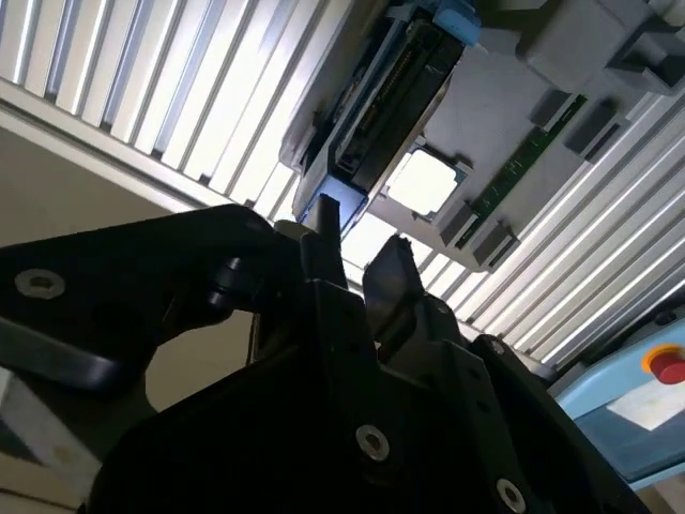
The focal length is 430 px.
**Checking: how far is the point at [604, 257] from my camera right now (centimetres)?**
about 37.3 cm

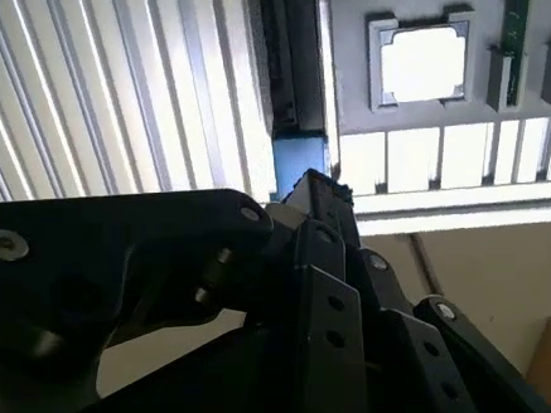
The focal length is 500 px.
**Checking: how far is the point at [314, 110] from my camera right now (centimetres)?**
about 17.9 cm

